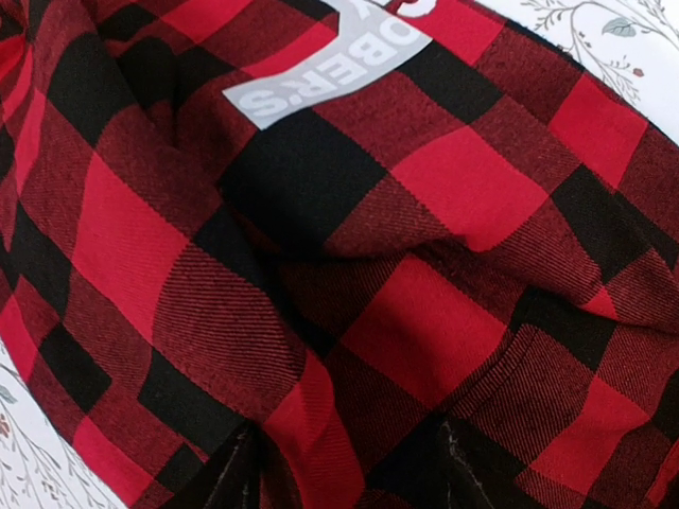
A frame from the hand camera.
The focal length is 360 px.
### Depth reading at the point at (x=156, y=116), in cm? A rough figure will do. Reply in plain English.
The depth at the point at (x=156, y=116) is 11 centimetres.

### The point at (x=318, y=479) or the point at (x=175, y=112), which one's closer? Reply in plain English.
Looking at the point at (x=175, y=112) and the point at (x=318, y=479), what sits nearer the lens is the point at (x=318, y=479).

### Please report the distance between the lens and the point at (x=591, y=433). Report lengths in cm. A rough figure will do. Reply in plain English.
The z-distance from the camera to the point at (x=591, y=433) is 9 centimetres.

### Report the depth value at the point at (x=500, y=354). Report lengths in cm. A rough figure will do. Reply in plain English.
The camera's distance to the point at (x=500, y=354) comes out to 10 centimetres.

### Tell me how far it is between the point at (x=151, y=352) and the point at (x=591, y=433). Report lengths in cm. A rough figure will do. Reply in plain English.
The segment joining the point at (x=151, y=352) and the point at (x=591, y=433) has a length of 14 centimetres.

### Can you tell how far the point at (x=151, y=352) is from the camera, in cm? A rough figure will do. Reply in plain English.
From where the picture was taken, the point at (x=151, y=352) is about 10 centimetres away.

